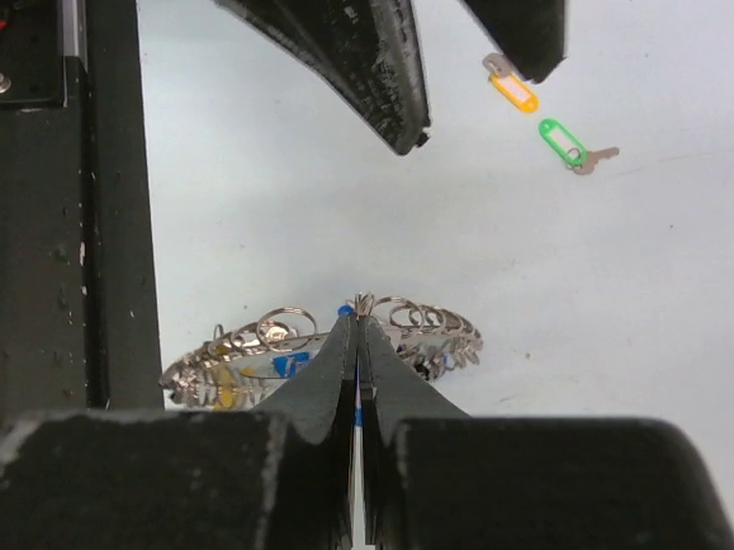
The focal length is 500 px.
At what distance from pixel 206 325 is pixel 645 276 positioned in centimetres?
34.0

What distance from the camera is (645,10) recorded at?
486mm

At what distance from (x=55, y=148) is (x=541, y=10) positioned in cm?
32.6

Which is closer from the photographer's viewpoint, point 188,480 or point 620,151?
point 188,480

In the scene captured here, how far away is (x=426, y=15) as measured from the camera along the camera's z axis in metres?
0.428

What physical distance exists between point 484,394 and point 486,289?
0.249 ft

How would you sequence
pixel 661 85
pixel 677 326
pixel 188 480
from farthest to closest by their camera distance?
pixel 661 85 → pixel 677 326 → pixel 188 480

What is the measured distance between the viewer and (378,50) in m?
0.103

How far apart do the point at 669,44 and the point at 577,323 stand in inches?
12.34

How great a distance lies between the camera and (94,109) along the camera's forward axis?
0.353 m

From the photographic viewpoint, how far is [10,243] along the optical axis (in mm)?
306

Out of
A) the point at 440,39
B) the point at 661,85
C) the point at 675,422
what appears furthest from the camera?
the point at 661,85

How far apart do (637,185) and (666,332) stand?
127mm

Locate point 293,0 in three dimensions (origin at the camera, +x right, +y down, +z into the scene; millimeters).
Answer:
(-17, -62, 110)

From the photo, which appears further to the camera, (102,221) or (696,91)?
(696,91)

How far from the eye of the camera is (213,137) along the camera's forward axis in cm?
35.8

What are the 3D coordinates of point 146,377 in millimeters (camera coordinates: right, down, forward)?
(-138, 64, 309)

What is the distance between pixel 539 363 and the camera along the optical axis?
1.180 feet

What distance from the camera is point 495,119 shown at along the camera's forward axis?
1.350ft

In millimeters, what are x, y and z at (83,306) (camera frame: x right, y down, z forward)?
(-178, 19, 307)

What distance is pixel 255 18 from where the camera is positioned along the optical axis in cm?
11.9

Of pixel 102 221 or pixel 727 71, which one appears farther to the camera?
pixel 727 71

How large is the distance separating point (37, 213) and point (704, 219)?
1.699 feet
